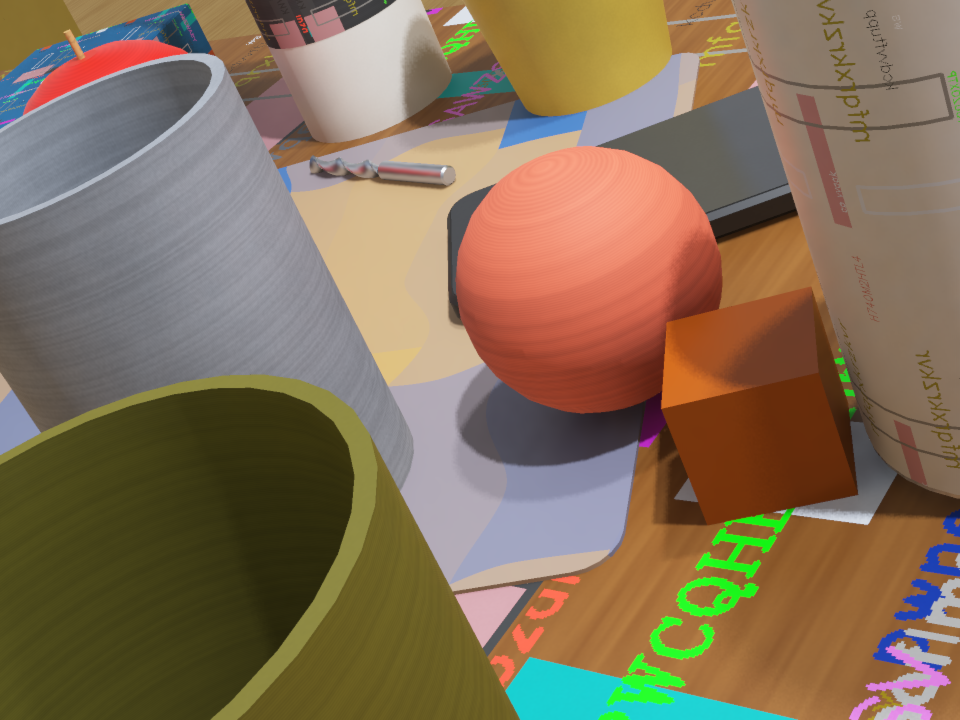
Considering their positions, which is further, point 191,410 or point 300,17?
point 300,17

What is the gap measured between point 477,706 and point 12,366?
0.16m

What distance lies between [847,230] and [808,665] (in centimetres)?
7.5

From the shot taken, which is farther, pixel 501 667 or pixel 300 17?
pixel 300 17

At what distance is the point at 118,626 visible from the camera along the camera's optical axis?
0.23m

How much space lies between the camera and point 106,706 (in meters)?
0.24

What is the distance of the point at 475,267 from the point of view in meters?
0.31

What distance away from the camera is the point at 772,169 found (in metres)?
0.39

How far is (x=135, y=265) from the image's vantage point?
0.29 m

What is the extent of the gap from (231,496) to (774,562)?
11.0cm

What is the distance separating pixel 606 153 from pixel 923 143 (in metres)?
0.10

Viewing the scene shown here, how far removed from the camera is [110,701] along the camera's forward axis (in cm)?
23.6

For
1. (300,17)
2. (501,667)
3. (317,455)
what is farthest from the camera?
(300,17)

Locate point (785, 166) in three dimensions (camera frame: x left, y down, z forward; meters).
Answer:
(-0.053, -0.034, 0.257)

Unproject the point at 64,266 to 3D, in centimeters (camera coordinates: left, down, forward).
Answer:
(8.1, -1.8, 28.7)

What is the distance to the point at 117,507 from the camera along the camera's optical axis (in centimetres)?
22.4

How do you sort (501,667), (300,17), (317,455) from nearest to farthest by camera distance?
(317,455)
(501,667)
(300,17)

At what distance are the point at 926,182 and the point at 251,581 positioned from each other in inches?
4.84

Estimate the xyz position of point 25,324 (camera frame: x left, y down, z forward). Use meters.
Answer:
(0.092, -0.007, 0.296)

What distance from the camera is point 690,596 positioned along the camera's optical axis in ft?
0.92

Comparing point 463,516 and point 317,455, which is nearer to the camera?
point 317,455

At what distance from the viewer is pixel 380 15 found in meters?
0.53

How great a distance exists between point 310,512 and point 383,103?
13.62 inches
